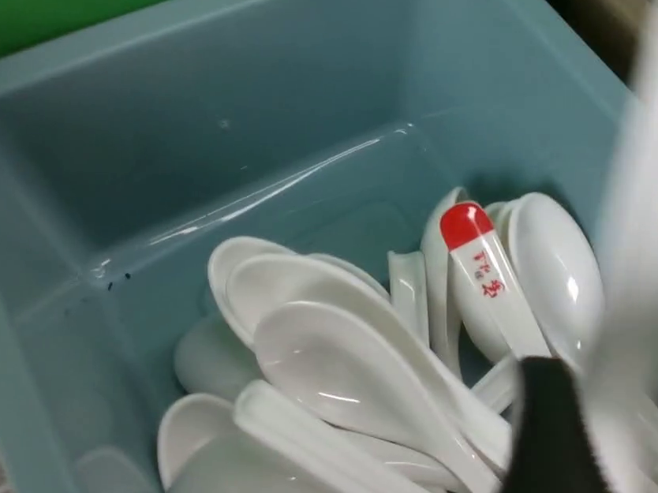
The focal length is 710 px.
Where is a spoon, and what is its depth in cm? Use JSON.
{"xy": [330, 360], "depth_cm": 23.7}
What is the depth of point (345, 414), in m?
0.234
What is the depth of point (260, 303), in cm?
23.0
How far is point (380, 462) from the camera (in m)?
0.223
